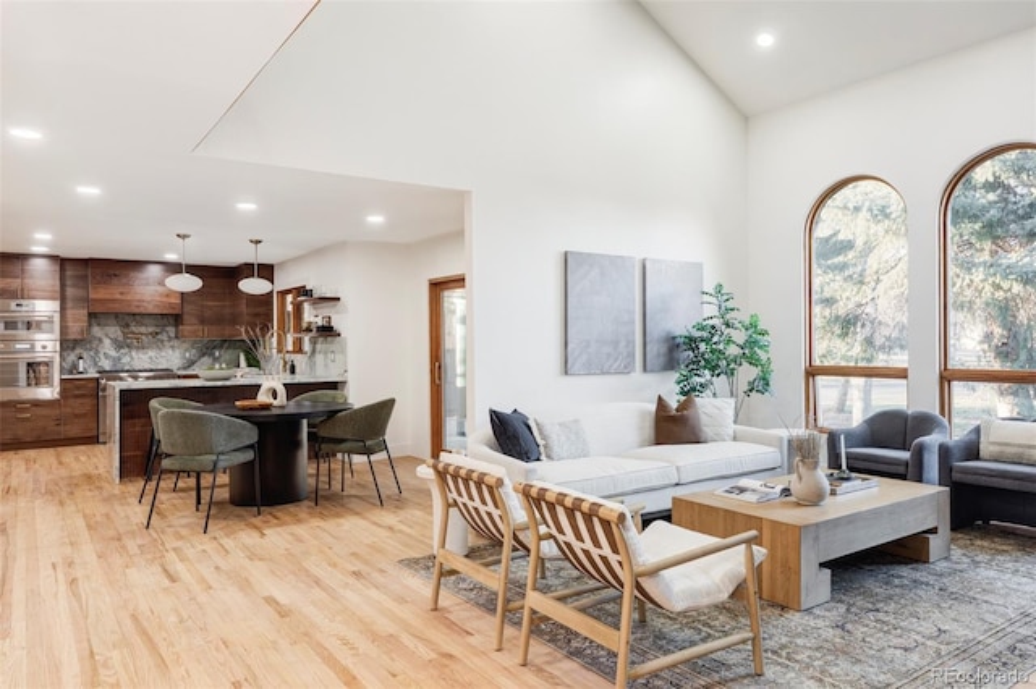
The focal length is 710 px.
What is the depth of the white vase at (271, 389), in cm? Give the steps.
Edge pixels: (256, 396), (287, 396)
Real size ≈ 26.7 cm
Apparent size = 287 - 256 = 31 px
Depth = focal length * real size / apparent size = 710 * 26.7 / 31 = 611.5 cm
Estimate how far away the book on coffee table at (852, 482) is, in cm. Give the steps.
Edge pixels: (829, 488), (876, 480)
Real size ≈ 27.7 cm
Apparent size = sqrt((876 - 829)^2 + (488 - 480)^2) = 48 px
Depth = focal length * real size / apparent size = 710 * 27.7 / 48 = 409.7 cm
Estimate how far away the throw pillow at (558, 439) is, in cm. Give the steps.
Edge pixels: (534, 421), (589, 456)
Real size ≈ 45.7 cm
Apparent size = sqrt((589 - 534)^2 + (456 - 421)^2) = 65 px
Depth = focal length * real size / apparent size = 710 * 45.7 / 65 = 499.2 cm
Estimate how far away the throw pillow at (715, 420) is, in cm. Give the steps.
Edge pixels: (714, 397), (714, 442)
Real size ≈ 35.6 cm
Apparent size = 442 - 397 = 45 px
Depth = focal length * real size / apparent size = 710 * 35.6 / 45 = 561.7 cm
